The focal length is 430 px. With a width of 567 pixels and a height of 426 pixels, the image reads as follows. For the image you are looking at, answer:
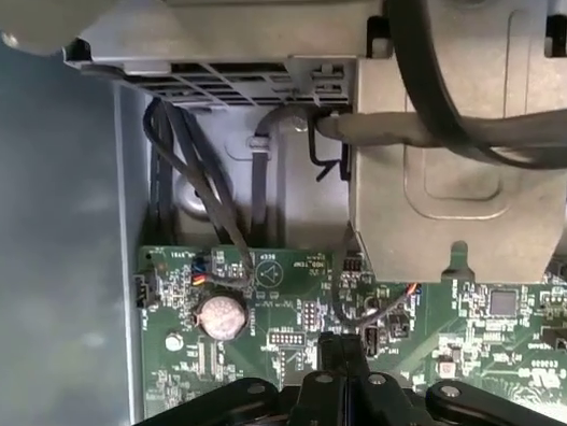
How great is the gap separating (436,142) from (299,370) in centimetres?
14.1

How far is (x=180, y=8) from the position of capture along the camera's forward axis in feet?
0.33

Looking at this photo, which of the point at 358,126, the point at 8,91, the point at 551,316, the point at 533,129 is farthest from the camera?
the point at 8,91

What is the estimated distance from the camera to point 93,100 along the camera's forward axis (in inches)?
7.39

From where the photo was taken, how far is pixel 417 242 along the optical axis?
0.10 meters

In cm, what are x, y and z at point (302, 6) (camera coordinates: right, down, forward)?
(0.5, -4.8, 9.8)

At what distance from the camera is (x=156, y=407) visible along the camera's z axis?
200 mm

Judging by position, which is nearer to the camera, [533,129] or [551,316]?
[533,129]

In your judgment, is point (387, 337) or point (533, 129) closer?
point (533, 129)

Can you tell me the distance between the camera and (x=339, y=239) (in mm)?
194

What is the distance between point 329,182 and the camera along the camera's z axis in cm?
19.5

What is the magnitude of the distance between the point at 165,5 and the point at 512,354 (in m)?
0.19

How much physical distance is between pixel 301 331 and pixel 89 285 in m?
0.10

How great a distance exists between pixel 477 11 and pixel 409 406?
92mm

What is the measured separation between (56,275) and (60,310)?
0.053ft

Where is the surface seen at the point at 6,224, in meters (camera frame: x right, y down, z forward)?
(-0.127, 0.005, 0.201)

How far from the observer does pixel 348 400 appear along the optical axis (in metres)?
0.11

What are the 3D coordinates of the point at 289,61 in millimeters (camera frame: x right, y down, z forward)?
(2, -37, 104)

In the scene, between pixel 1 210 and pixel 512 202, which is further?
pixel 1 210

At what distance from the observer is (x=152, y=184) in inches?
7.98

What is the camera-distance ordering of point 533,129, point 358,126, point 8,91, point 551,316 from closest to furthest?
1. point 533,129
2. point 358,126
3. point 551,316
4. point 8,91

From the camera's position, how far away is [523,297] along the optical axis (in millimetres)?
177

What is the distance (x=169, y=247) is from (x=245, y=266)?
0.04 meters
